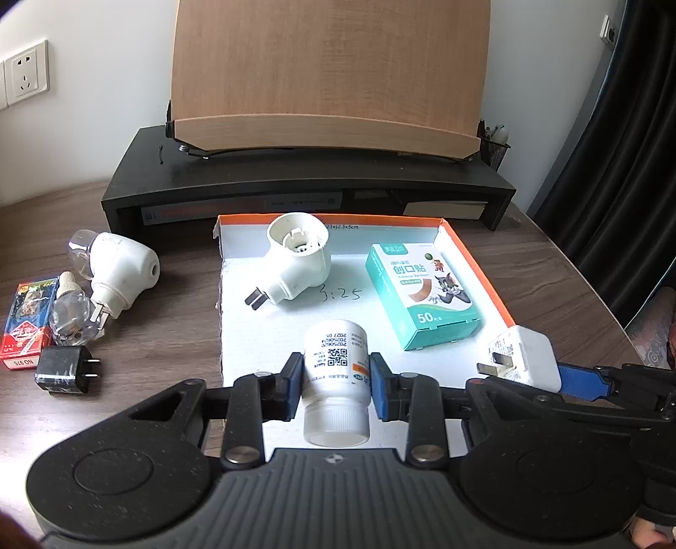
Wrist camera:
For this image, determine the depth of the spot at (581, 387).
Roughly 134 mm
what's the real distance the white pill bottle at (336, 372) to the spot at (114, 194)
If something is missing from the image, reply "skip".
Roughly 241 mm
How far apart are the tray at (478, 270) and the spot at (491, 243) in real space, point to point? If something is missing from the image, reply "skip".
Roughly 162 mm
